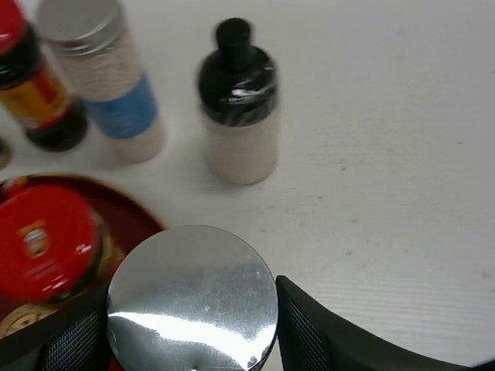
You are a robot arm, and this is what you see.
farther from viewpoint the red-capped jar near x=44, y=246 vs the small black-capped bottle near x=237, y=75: small black-capped bottle
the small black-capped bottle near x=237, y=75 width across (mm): 53
